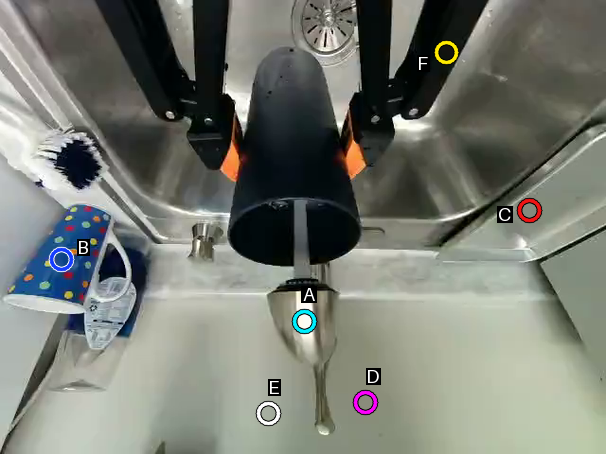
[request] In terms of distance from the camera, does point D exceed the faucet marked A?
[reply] Yep
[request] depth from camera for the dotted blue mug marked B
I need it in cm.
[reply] 29.1
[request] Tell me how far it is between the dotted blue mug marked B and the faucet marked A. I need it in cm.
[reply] 34.2
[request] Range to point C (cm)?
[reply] 43.1
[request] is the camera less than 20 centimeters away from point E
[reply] Nope
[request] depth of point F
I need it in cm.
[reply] 9.1
